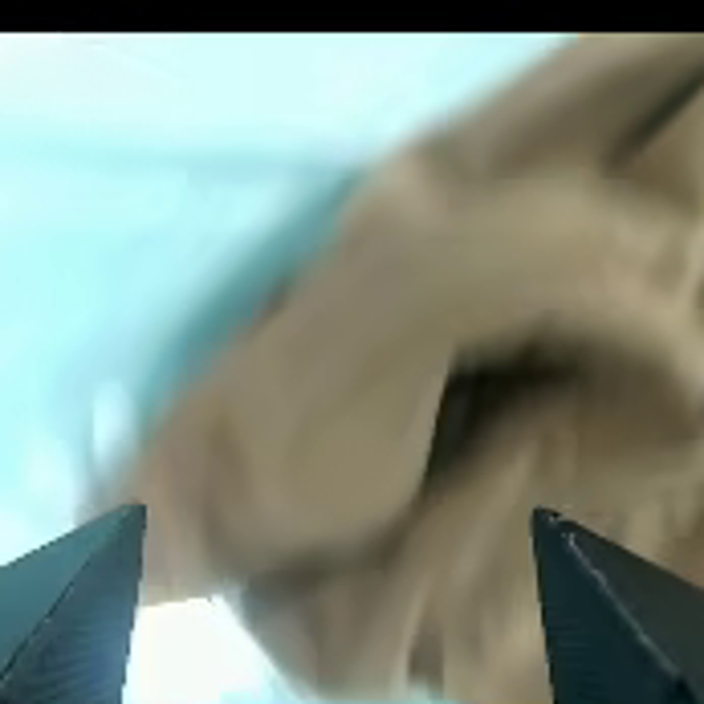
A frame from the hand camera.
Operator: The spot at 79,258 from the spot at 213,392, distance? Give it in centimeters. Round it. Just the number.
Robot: 5
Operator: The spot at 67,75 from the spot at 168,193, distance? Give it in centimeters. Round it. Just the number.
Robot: 4
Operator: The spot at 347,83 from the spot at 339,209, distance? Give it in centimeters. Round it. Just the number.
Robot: 4
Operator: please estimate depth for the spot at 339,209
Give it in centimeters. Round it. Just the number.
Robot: 29
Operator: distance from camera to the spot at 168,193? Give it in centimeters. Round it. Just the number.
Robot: 26
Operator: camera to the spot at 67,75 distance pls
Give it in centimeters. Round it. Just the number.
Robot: 24
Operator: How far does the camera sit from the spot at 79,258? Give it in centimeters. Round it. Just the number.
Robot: 25
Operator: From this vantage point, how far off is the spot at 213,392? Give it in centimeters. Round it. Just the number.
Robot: 27
